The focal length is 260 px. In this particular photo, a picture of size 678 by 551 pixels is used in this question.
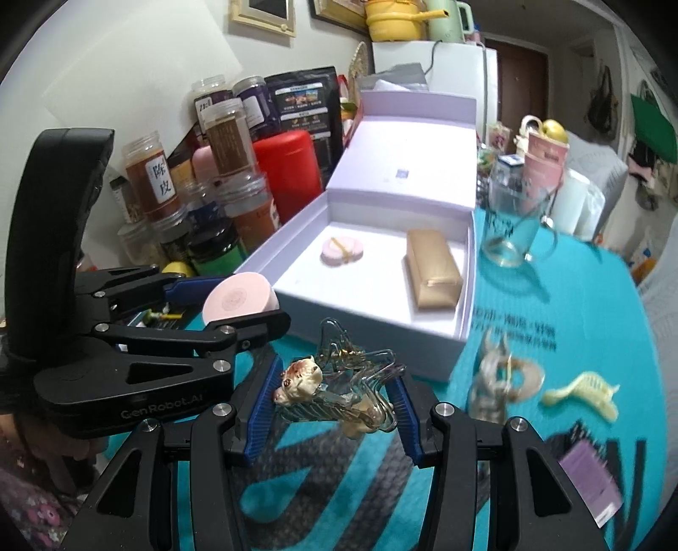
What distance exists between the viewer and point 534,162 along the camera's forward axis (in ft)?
1.018

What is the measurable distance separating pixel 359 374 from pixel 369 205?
314mm

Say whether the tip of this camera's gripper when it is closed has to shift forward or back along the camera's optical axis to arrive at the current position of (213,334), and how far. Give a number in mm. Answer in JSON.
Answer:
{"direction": "back", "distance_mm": 22}

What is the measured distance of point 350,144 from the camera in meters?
0.408

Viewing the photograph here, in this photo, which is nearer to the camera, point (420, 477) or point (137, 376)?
point (137, 376)

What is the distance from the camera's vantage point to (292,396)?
9.1 centimetres

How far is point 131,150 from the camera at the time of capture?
0.212 meters

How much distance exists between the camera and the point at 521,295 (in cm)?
25.6

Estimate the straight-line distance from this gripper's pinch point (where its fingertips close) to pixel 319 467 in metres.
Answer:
0.100

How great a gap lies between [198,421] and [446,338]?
0.158m

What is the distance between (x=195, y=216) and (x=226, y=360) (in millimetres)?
311

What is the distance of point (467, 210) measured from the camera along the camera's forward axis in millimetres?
301

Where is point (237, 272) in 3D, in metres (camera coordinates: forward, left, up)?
(0.249, 0.096, 0.017)

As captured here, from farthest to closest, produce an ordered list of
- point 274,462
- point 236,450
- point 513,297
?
point 513,297
point 274,462
point 236,450

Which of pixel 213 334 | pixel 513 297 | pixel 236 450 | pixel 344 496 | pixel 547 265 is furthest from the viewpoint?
pixel 547 265

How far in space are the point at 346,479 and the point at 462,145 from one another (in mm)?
463

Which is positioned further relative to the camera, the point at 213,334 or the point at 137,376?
the point at 213,334

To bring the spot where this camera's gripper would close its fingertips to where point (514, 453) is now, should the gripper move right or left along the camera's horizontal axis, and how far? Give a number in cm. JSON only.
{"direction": "right", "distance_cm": 5.0}

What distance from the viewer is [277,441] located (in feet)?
0.581

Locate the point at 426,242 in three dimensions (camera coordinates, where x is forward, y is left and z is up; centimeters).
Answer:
(27.9, -10.5, 5.3)

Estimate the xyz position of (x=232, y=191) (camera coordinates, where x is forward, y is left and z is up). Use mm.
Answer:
(306, 132, 128)

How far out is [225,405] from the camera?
0.075m

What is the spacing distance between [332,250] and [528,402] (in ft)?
0.920

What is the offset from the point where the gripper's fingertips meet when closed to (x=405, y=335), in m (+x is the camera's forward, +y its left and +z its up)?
(0.056, -0.052, 0.002)

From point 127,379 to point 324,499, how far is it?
154 mm

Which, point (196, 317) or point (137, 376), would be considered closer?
point (137, 376)

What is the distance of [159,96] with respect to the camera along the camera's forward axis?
0.793 feet
